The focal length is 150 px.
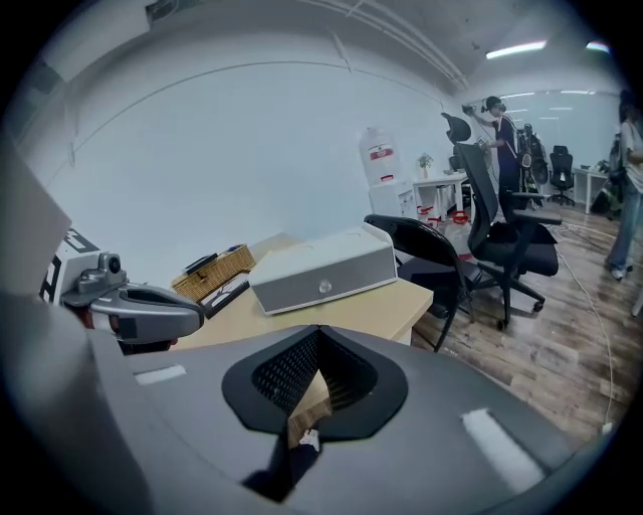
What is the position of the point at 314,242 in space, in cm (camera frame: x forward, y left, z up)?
(34.2, 1.9, 2.4)

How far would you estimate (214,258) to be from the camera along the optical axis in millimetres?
426

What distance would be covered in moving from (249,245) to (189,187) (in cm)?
54.2

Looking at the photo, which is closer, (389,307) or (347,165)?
(389,307)

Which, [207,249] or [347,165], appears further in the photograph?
[347,165]

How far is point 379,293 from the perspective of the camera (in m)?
0.239

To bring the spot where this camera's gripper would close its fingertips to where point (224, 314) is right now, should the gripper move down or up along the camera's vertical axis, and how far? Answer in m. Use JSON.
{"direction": "down", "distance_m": 0.096}

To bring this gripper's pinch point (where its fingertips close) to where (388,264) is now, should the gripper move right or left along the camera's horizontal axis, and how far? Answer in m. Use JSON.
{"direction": "right", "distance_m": 0.113}

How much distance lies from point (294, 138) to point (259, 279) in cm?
111.7

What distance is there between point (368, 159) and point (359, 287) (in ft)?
4.334

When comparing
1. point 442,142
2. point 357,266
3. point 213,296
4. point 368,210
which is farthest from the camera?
point 442,142

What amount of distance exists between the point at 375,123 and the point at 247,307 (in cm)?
182.5

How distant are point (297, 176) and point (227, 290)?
902 mm

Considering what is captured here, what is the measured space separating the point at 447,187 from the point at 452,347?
2.588 meters

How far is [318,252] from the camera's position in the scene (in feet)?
0.916

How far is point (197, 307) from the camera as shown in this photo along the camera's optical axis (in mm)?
119

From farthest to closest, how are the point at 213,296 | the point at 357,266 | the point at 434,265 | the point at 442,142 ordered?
the point at 442,142, the point at 434,265, the point at 213,296, the point at 357,266

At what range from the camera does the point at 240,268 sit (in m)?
0.528

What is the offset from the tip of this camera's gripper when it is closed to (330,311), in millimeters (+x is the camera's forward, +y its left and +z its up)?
(132, -18, -41)

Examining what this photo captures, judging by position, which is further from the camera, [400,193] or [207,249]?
[400,193]

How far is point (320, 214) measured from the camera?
45.63 inches

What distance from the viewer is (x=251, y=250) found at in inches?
32.89

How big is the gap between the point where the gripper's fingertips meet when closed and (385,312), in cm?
13.7

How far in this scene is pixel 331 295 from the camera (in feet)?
0.827

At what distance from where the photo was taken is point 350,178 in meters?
1.211

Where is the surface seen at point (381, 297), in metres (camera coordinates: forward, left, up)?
(0.229, -0.093, -0.070)

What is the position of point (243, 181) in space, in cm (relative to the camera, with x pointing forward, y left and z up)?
(85.5, 51.0, 46.1)
